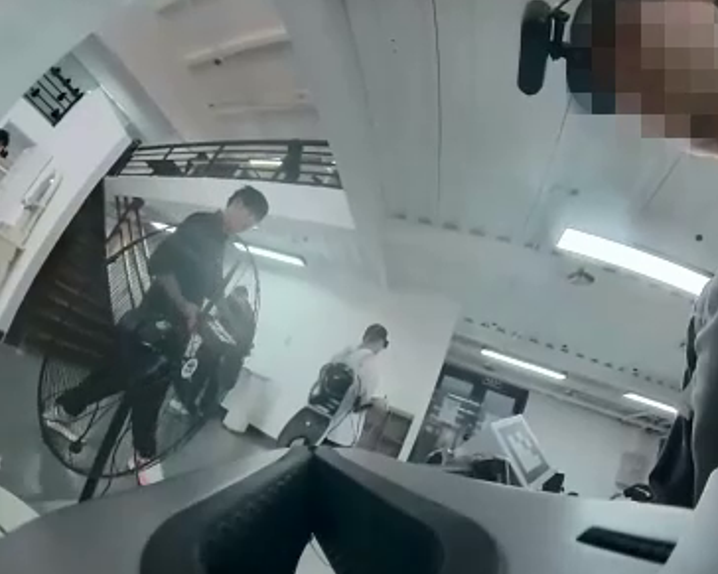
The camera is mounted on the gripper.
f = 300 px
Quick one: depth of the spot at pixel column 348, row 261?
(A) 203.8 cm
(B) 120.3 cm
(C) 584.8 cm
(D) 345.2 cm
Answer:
D
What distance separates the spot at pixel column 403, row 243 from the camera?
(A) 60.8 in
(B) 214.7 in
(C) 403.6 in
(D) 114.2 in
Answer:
D
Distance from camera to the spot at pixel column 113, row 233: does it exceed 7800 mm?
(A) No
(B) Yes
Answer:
A
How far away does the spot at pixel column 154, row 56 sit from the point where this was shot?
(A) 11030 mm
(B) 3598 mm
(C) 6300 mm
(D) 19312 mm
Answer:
B
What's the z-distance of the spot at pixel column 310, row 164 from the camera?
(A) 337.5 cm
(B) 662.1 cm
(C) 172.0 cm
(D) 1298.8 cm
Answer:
A
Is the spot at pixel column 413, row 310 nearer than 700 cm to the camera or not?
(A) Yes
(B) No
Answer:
A
